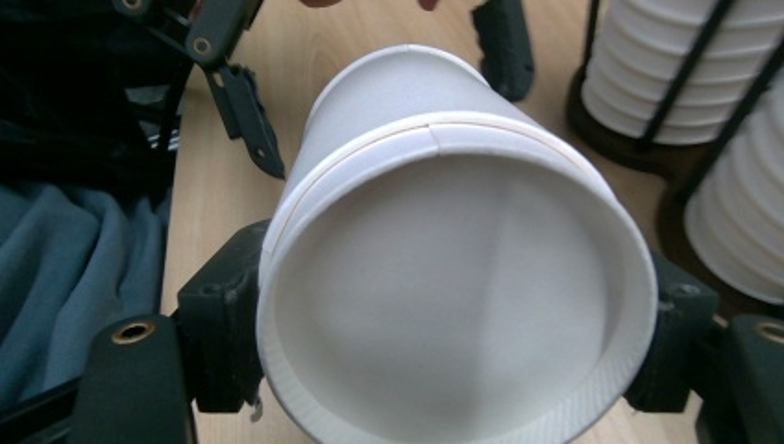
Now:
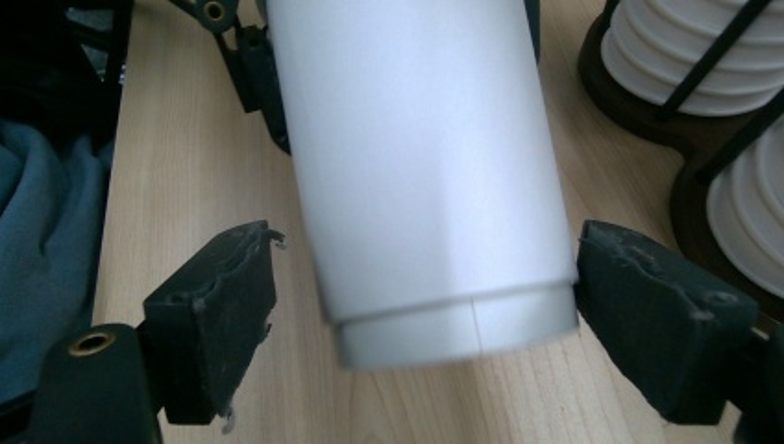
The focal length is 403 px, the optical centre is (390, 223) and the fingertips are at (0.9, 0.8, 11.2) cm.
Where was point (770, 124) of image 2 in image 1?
[723, 148]
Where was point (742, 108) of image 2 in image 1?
[706, 136]
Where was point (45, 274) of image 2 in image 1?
[120, 313]
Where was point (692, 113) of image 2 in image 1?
[665, 143]
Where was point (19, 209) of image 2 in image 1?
[100, 260]
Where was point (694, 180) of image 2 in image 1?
[674, 200]
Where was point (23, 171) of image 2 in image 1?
[101, 229]
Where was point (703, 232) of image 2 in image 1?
[684, 245]
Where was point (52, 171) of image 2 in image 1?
[122, 227]
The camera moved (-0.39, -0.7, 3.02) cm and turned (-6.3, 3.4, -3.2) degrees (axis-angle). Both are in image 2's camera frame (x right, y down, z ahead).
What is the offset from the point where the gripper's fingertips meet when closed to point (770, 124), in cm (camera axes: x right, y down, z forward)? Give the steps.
Match in image 1: (723, 148)
Lens distortion: small
With the camera's turn undone = (723, 148) rotated by (6.3, -3.4, 3.2) degrees = (697, 124)
Shift in x = 697 - 770 = -73 px
Pixels from centre = 697 - 390 = 307 px
Depth = (focal length * move right - pixels from centre * move ahead) / shift = (403 * (-0.39) - 307 * 3.02) / (-73) = (-157.17 - 927.14) / (-73) = -1084.31 / (-73) = 14.9 cm
Right of the camera ~ 14.2 cm
Down from the camera ~ -3.6 cm
From the fingertips = (right, down, depth) - fingertips = (14.2, -3.6, 14.9) - (0.9, 0.8, 11.2) = (13.3, -4.4, 3.7) cm
Would the fingertips close on that exact spot? no
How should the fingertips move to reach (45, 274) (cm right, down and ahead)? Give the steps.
Match in image 1: (120, 313)
Lens distortion: small
With the camera's turn undone = (120, 313) rotated by (6.3, -3.4, 3.2) degrees = (85, 254)
Shift in x = 85 - 45 = 40 px
Pixels from centre = 85 - 390 = -305 px
Depth = (focal length * move right - pixels from centre * move ahead) / shift = (403 * (-0.39) - (-305) * 3.02) / 40 = (-157.17 - (-921.1)) / 40 = 763.93 / 40 = 19.1 cm
Right of the camera ~ -16.5 cm
Down from the camera ~ 2.5 cm
From the fingertips = (right, down, depth) - fingertips = (-16.5, 2.5, 19.1) - (0.9, 0.8, 11.2) = (-17.4, 1.7, 7.9) cm
Would the fingertips close on that exact spot? no
